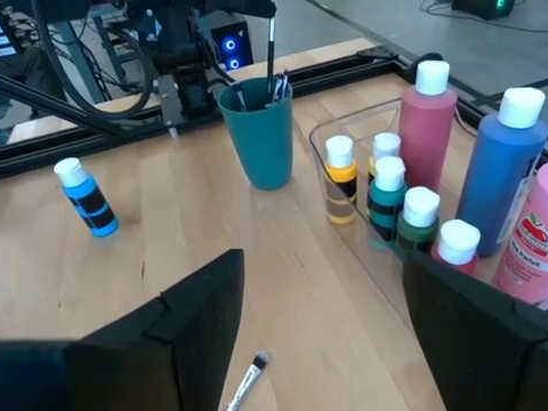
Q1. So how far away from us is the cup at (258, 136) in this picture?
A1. 42.0 cm

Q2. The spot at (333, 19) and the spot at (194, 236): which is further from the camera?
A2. the spot at (333, 19)

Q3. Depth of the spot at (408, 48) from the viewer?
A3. 278.9 cm

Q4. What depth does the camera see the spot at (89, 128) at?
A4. 59.8 cm

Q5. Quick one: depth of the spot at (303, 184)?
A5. 48.6 cm

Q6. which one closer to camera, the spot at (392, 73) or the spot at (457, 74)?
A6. the spot at (392, 73)

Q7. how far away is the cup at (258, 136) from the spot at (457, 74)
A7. 244.2 cm

